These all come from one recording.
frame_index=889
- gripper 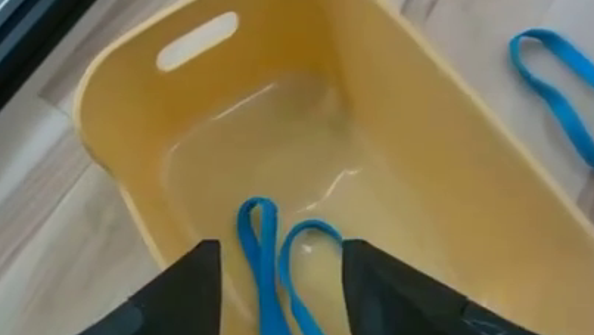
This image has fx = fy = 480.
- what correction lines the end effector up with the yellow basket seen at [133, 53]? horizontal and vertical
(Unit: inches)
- 1.8 inches to the left, 1.6 inches up
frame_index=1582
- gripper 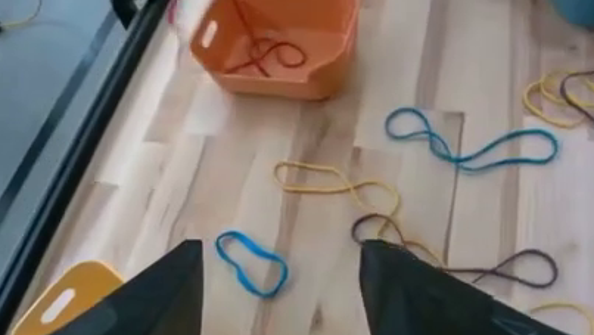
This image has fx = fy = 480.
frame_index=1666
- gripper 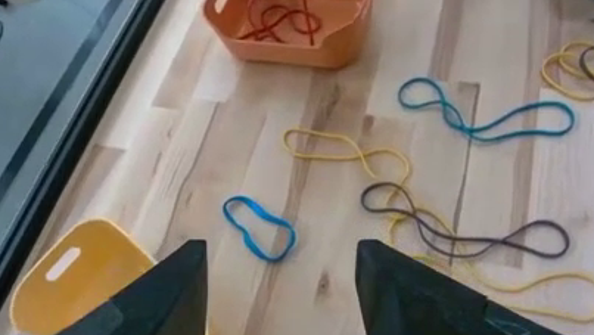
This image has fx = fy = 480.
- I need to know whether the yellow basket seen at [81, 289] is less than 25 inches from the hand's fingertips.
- yes
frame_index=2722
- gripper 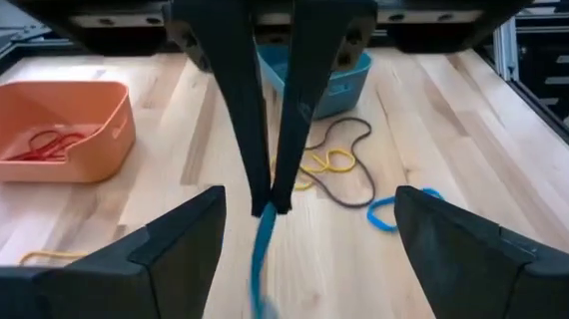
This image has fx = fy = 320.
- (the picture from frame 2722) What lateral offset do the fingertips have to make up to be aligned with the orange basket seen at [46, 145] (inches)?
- 10.5 inches to the left
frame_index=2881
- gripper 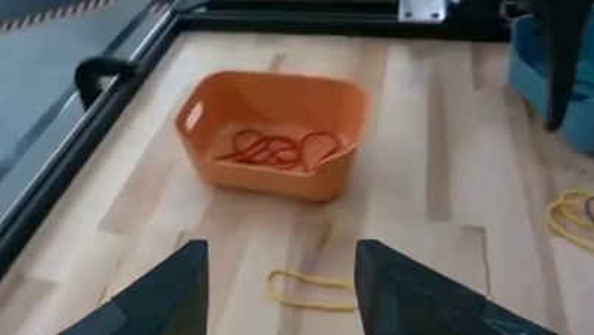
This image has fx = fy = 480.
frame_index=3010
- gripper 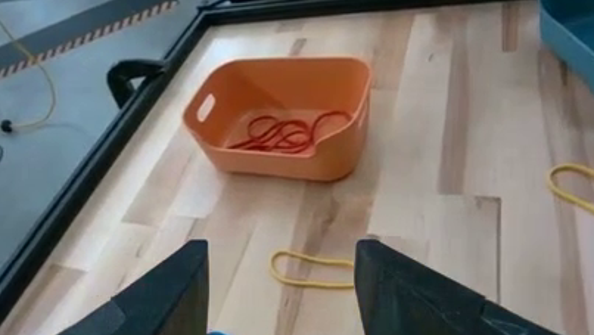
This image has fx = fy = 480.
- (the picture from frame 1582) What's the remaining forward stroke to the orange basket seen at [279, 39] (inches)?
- about 17.1 inches
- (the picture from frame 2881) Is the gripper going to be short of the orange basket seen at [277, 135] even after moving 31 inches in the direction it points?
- no
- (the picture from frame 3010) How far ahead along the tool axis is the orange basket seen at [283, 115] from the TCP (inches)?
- about 14.3 inches
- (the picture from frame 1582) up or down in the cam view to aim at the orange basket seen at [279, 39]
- up
